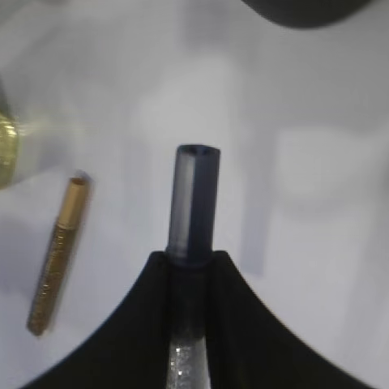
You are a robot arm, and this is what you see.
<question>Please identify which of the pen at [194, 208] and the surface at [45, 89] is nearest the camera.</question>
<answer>The pen at [194, 208] is closer to the camera.</answer>
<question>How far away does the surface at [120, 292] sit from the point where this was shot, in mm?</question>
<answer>I'd say 260 millimetres.</answer>
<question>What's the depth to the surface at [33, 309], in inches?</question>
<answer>Estimated at 11.3 inches.</answer>
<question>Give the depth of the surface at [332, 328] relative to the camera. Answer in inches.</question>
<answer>That's 8.3 inches.</answer>
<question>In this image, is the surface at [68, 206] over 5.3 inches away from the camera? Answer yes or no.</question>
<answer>yes</answer>
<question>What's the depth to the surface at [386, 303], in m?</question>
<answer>Looks like 0.197 metres.</answer>
